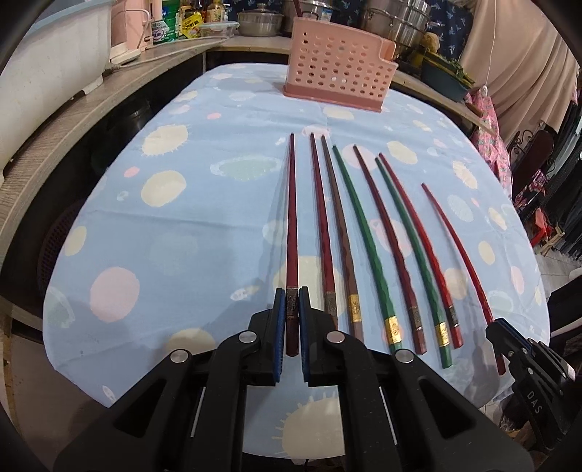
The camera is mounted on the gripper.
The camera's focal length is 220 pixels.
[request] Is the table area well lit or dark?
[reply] Well lit
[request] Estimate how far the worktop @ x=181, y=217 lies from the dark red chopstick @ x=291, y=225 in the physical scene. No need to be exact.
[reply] 93 millimetres
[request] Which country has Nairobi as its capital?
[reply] Kenya
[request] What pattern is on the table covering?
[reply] Pale polka dots on blue
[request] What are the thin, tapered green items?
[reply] Chopsticks
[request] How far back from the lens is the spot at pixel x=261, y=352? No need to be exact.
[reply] 70 millimetres
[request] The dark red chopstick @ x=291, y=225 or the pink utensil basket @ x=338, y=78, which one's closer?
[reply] the dark red chopstick
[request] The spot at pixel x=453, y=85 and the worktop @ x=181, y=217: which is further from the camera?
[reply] the spot at pixel x=453, y=85
